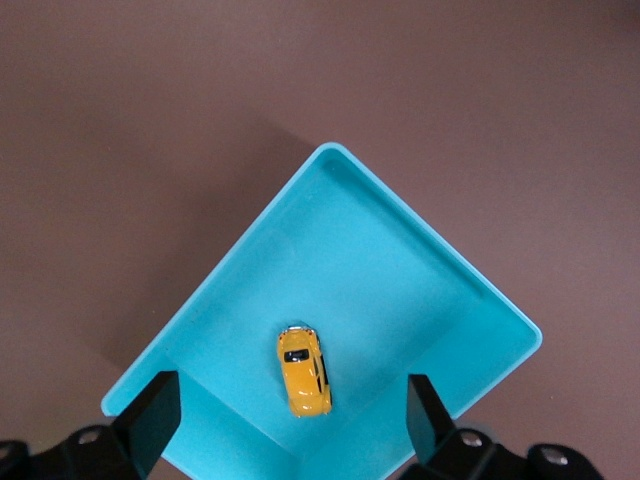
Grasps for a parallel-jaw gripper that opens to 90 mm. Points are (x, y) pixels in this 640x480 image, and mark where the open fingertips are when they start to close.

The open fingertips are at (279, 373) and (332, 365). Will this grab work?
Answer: Yes

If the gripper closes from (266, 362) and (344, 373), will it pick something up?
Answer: Yes

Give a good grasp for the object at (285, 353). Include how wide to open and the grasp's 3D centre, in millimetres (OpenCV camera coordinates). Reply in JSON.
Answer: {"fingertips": [[277, 376], [336, 368]], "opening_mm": 64, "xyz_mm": [-17, 140, 414]}

